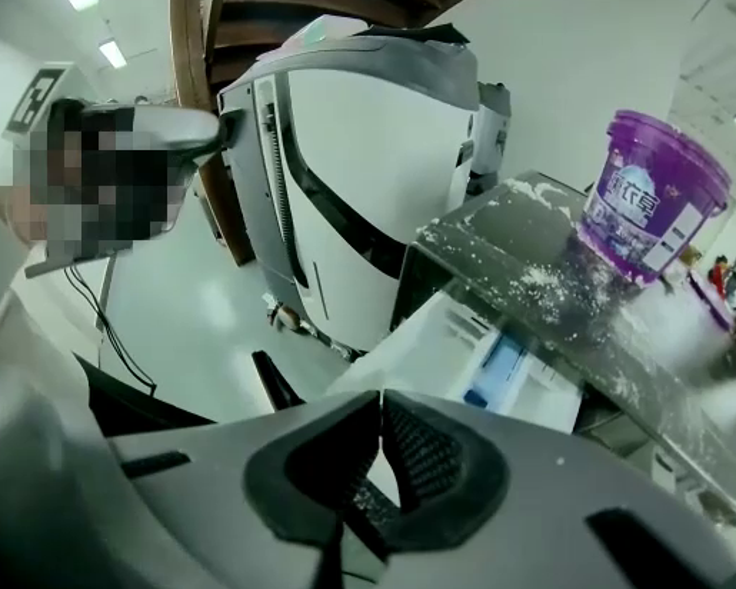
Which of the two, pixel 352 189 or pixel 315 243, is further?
pixel 315 243

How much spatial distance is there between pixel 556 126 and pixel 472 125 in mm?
940

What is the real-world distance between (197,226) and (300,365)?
1.807 meters

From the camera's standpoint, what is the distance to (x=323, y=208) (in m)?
0.428

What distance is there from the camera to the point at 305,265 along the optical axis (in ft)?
1.922

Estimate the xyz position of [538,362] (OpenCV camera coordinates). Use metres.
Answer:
(0.150, 0.062, 0.156)

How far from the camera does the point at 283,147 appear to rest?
0.374 metres

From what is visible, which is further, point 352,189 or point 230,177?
point 230,177

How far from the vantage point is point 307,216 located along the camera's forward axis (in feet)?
1.508

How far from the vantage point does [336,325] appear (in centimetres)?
71.5

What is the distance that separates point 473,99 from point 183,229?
2.511 metres

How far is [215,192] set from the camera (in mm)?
1056

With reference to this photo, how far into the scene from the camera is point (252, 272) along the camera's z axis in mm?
1391

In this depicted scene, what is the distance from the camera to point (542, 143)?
0.804 metres

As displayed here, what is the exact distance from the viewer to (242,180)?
53.5 centimetres

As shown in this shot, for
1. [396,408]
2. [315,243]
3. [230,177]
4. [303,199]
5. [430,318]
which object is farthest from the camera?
[230,177]

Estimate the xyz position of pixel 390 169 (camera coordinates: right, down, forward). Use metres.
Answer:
(0.038, -0.216, 0.337)

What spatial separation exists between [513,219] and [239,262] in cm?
163.3

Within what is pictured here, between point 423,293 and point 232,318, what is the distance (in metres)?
1.317

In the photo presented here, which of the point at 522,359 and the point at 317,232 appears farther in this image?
the point at 317,232

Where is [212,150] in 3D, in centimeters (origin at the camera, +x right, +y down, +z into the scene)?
(-11.2, -9.9, 11.6)

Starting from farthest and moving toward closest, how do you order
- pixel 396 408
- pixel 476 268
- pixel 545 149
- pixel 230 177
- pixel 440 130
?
pixel 230 177 → pixel 545 149 → pixel 440 130 → pixel 476 268 → pixel 396 408

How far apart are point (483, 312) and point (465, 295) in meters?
0.021
